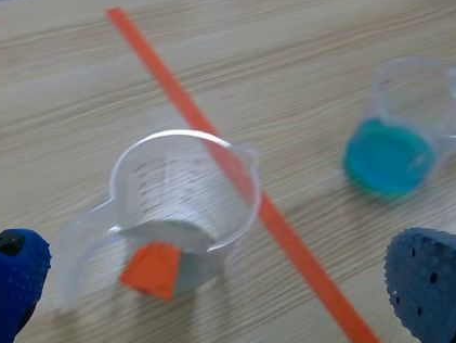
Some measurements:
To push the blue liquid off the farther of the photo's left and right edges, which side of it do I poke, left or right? right
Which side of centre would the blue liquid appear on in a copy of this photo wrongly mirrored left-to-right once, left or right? left
